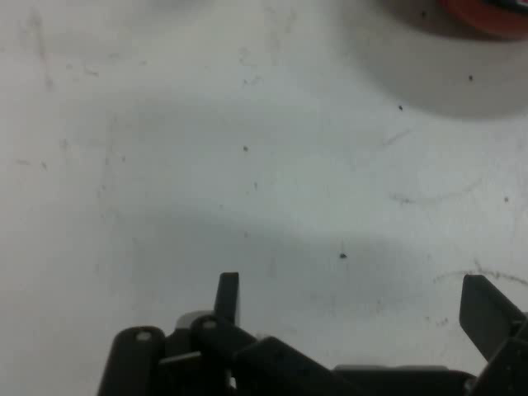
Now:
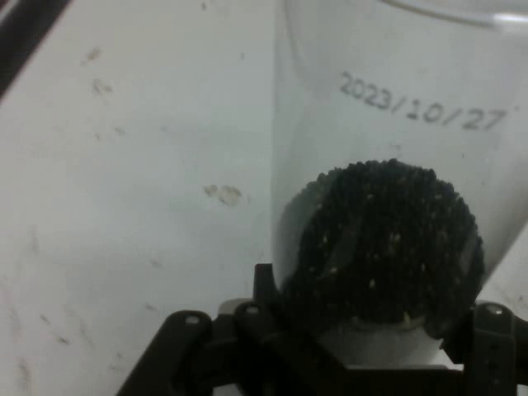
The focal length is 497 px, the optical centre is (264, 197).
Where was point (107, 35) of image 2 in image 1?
out of view
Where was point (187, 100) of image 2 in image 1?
out of view
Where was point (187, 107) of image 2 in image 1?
out of view
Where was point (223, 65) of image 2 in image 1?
out of view
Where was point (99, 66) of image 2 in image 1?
out of view
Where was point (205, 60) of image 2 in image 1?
out of view
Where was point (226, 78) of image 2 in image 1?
out of view
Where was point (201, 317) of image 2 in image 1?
on the gripper
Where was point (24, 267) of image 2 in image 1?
out of view
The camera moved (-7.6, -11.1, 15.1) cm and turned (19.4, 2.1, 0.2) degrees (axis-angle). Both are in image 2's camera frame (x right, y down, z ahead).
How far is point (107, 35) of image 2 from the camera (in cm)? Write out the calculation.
Match in image 1: out of view, so can't triangulate
Depth ≈ 36.9 cm
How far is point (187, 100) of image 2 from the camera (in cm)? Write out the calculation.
Match in image 1: out of view, so can't triangulate
Depth ≈ 32.6 cm
